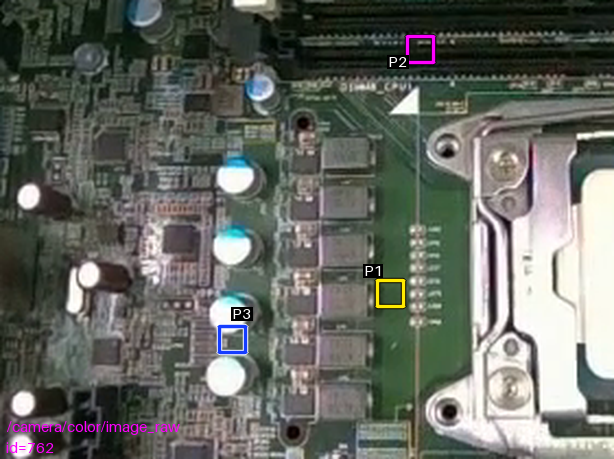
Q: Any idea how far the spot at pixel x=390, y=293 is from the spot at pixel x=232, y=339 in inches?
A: Measured point to point, the spot at pixel x=390, y=293 and the spot at pixel x=232, y=339 are 1.4 inches apart.
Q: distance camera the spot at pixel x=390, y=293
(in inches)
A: Looking through the camera, the spot at pixel x=390, y=293 is about 7.3 inches away.
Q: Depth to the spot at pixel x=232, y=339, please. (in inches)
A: The estimated depth of the spot at pixel x=232, y=339 from the camera is 7.5 inches.
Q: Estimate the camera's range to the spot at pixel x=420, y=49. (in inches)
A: The spot at pixel x=420, y=49 sits 7.4 inches from the camera.
